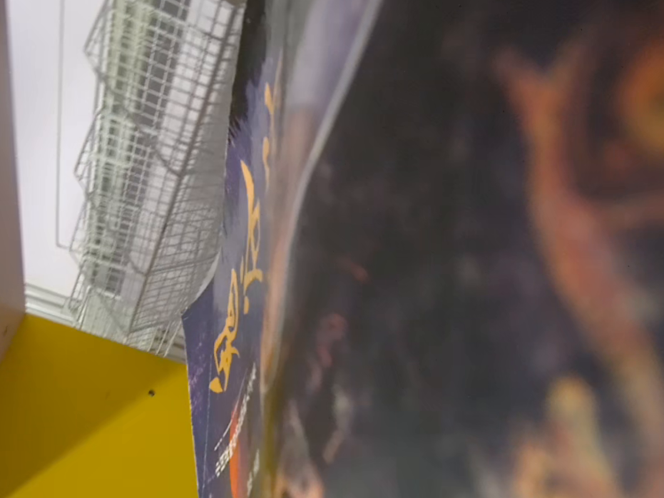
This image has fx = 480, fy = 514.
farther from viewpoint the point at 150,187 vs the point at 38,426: the point at 150,187
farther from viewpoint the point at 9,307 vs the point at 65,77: the point at 65,77
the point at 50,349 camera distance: 39.0 centimetres
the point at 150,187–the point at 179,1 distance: 19.4 centimetres
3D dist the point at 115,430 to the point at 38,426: 5.9 centimetres
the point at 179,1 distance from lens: 37.1 centimetres
